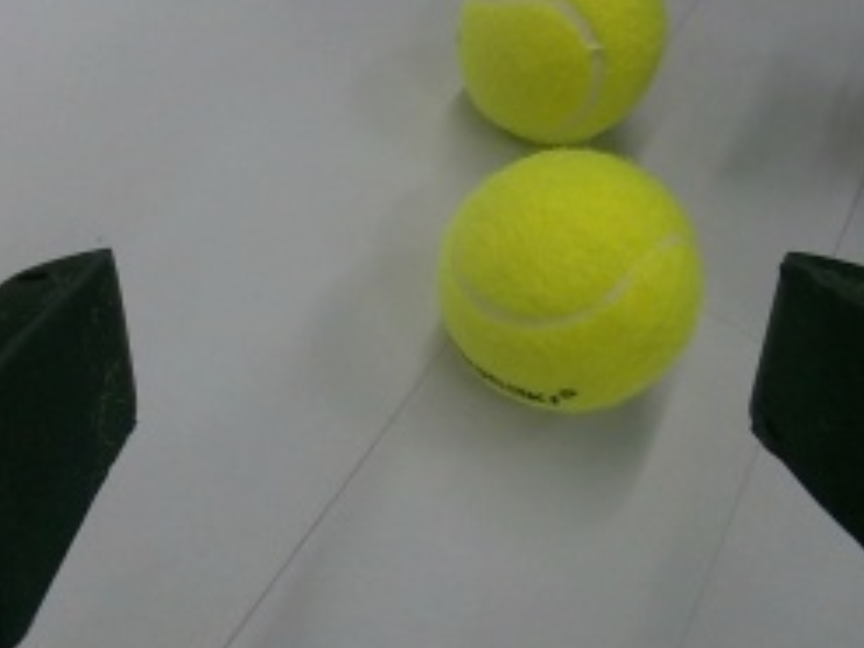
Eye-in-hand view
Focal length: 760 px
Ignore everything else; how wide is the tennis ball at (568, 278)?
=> It measures about 62 millimeters.
